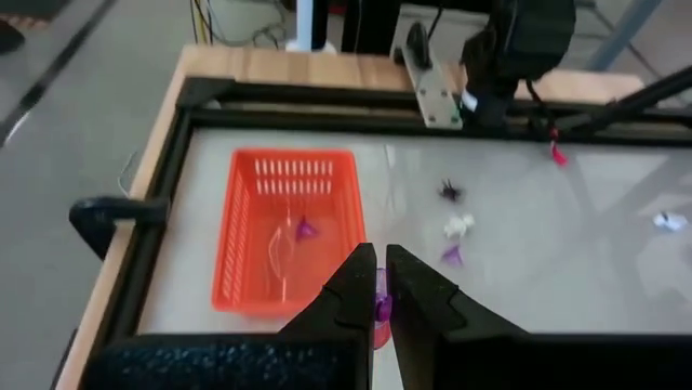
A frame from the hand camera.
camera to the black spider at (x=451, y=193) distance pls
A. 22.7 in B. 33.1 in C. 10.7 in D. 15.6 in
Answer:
D.
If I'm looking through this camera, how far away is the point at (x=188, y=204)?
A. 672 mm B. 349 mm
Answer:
B.
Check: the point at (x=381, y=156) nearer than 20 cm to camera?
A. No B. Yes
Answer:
A.
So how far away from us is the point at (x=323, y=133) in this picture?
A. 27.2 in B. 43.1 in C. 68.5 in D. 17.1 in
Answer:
D.
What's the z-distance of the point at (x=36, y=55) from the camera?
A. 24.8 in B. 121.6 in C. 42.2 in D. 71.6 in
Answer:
D.
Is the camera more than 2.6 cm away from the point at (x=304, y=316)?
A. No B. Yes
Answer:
B.
